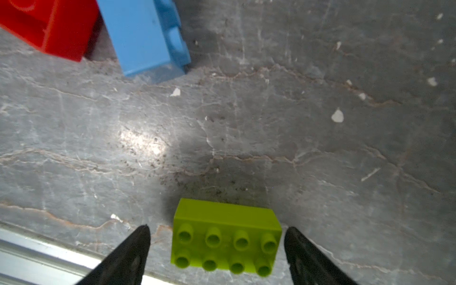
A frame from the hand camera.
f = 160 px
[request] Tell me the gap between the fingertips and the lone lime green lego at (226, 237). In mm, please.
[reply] 6 millimeters.
